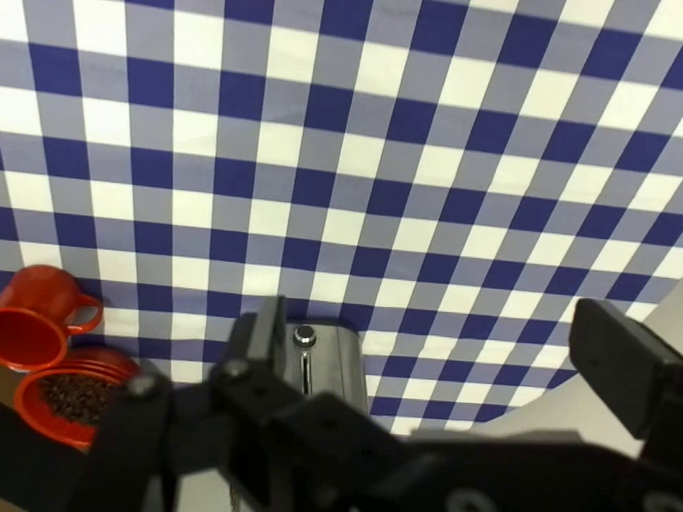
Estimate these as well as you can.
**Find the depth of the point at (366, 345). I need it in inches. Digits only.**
26.8

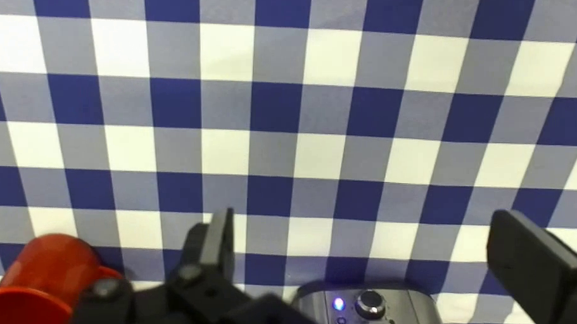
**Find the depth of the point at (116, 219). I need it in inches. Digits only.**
16.9

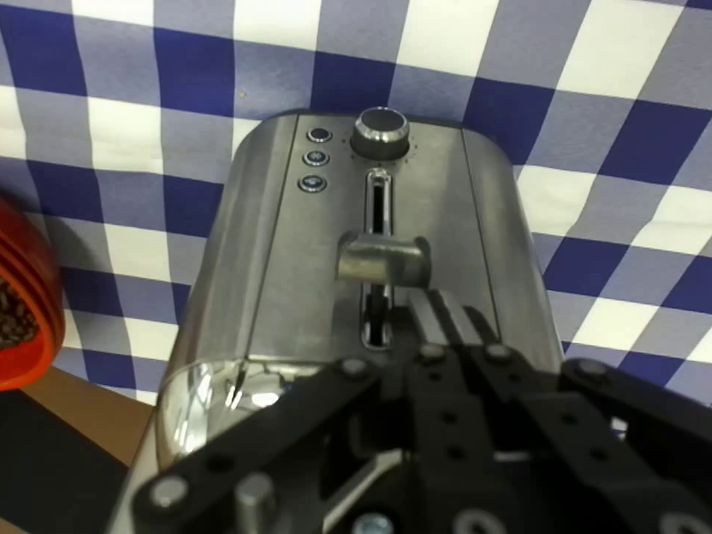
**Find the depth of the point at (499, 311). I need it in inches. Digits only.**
7.5

